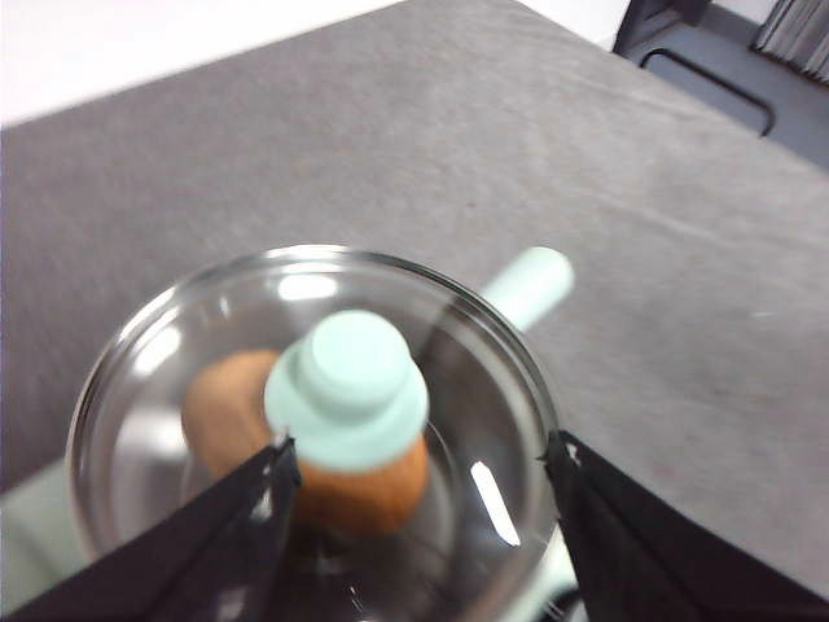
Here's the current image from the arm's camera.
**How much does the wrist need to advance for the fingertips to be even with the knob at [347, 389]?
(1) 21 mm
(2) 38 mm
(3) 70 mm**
(2) 38 mm

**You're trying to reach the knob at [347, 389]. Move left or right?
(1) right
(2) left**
(2) left

